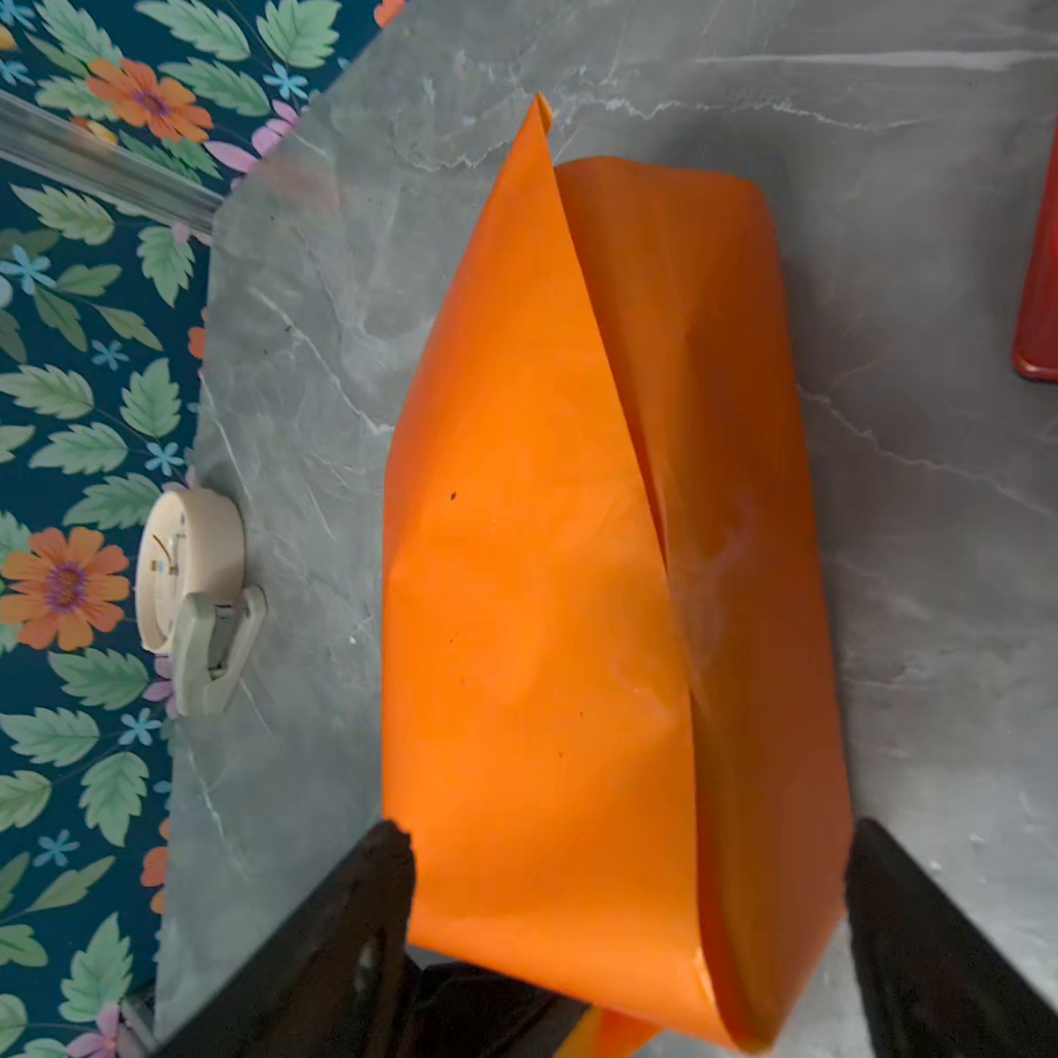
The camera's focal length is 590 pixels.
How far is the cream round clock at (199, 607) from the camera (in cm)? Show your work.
True size ≈ 17.3 cm
Opposite edges: (171, 492), (224, 706)
Apparent size = √((224 − 171)² + (706 − 492)²) = 220 px
Depth = focal length × true size / apparent size = 590 × 17.3 / 220 = 46.4 cm
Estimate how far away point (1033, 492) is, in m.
0.16
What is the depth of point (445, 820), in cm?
17.0
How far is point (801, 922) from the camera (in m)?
0.14
